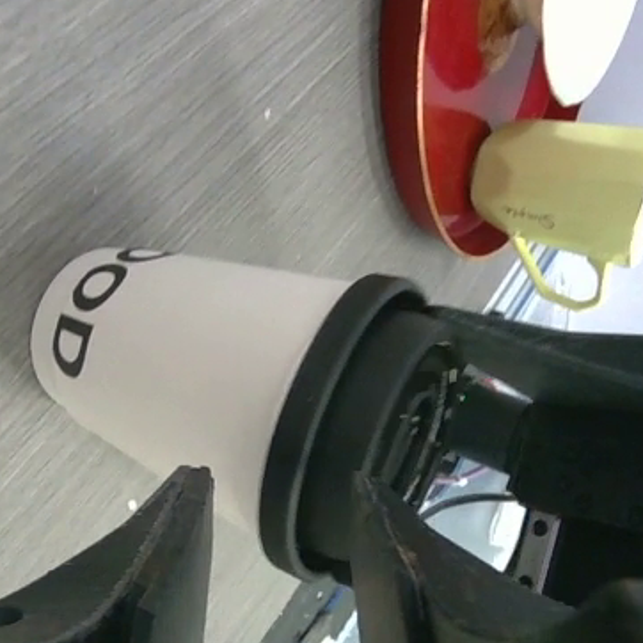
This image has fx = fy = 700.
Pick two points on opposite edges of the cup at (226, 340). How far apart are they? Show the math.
Actual size: about 13.1 cm
Edge pixels: (99, 249), (427, 484)
Apparent size = sqrt((427 - 99)^2 + (484 - 249)^2) = 403 px
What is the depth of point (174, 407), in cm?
18.5
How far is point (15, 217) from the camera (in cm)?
20.9
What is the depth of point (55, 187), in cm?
21.8
